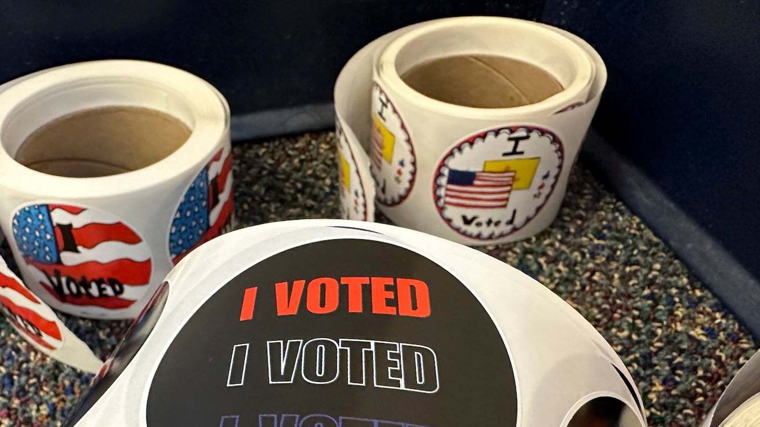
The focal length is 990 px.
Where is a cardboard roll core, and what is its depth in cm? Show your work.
Pixel: (102, 141)
Edges: (13, 157), (189, 130)
Size in the image = √((189 - 13)² + (157 - 130)²) = 178 px
Physical size ≈ 7.4 cm
Depth = focal length × physical size / size in the image = 990 × 7.4 / 178 = 41.2 cm
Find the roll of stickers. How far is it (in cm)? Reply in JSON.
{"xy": [86, 191], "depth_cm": 34.6}
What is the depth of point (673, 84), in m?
0.396
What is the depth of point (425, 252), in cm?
27.3
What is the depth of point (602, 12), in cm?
42.9
